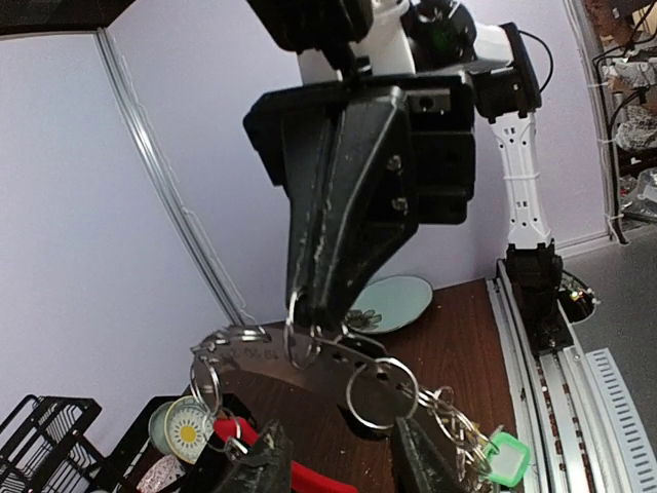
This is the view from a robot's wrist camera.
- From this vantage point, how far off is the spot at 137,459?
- 54.7 centimeters
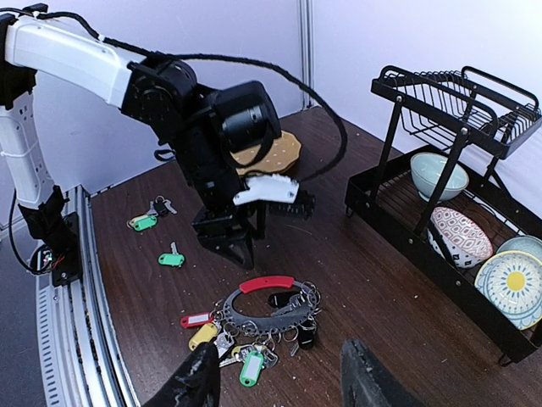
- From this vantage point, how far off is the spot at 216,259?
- 46.0 centimeters
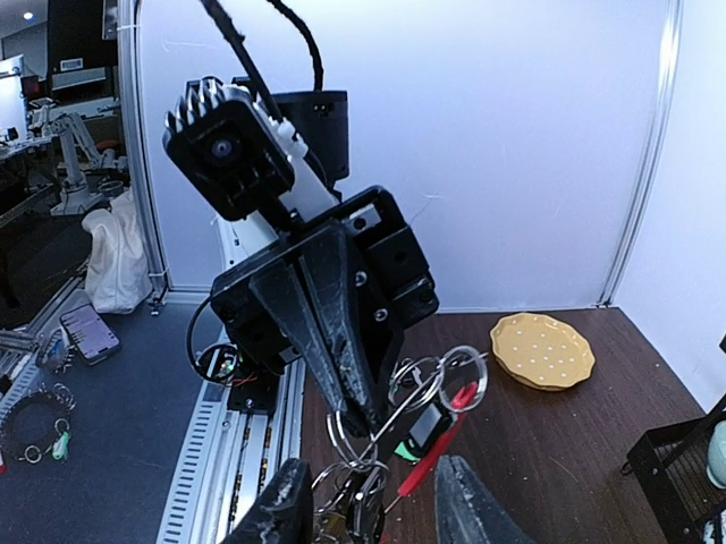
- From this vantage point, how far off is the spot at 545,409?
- 52.0 centimeters
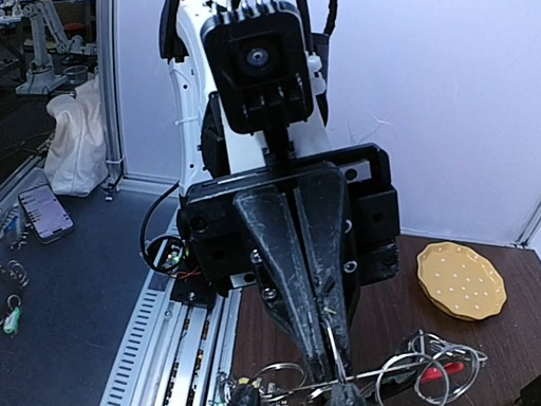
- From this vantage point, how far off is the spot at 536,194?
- 70.9 centimeters
